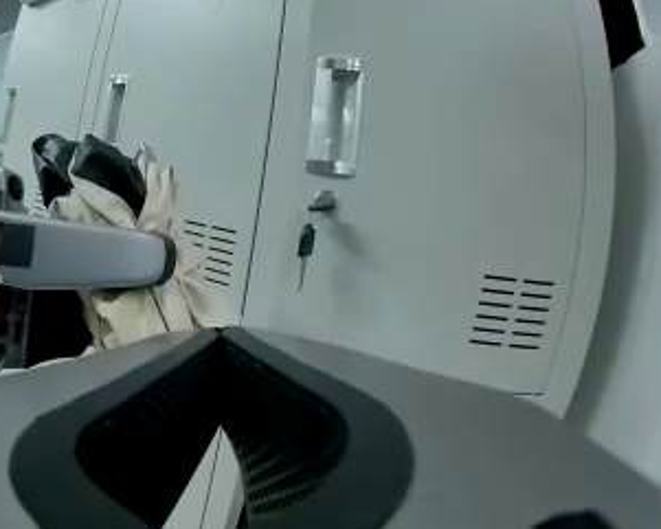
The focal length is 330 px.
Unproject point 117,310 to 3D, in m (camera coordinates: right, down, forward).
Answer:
(-0.085, 0.024, 0.122)

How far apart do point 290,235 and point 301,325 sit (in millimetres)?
79

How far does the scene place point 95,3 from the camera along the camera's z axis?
289 millimetres

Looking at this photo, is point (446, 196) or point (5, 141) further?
point (5, 141)

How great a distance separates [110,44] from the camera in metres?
0.30

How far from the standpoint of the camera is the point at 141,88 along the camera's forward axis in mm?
304

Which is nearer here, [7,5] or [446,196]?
[446,196]

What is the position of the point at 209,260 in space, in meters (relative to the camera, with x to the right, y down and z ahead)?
(-0.118, -0.001, 0.323)

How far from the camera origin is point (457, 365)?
0.967 ft

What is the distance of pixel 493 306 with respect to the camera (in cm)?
28.4

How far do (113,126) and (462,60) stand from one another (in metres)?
0.39

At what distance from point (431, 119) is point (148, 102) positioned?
0.30 metres

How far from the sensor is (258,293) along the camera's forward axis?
318 millimetres

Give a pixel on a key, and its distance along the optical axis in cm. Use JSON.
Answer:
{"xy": [306, 238], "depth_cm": 25.7}

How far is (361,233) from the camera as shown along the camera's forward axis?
0.934 ft

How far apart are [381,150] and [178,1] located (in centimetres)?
29.6

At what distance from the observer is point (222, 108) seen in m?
0.29
